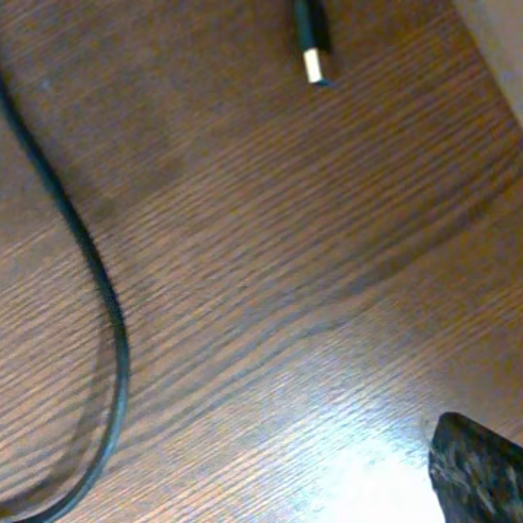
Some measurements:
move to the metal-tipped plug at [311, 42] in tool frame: 3.8 centimeters to the right, 7.2 centimeters up and 12.1 centimeters forward
